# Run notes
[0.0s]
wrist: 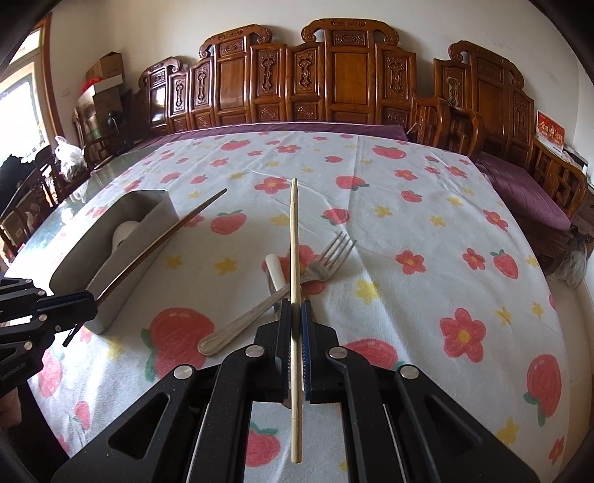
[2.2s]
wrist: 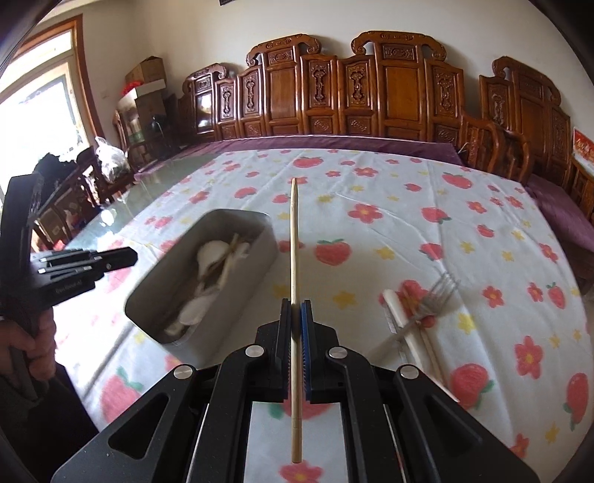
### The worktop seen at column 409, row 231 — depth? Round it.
32 cm

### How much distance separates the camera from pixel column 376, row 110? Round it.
101 cm

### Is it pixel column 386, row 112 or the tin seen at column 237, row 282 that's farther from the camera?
pixel column 386, row 112

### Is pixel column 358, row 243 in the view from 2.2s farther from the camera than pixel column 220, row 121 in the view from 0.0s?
no

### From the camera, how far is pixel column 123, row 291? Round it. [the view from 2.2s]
31 cm

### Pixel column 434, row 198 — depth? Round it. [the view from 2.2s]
38 cm

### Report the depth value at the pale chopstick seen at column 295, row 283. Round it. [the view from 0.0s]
14 cm

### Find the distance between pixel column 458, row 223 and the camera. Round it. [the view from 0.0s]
27 cm

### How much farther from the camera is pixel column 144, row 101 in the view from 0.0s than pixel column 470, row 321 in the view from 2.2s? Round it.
109 cm

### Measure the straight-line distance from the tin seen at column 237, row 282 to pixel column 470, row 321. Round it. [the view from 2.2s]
27 cm

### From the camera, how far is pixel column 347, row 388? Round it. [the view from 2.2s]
6 cm

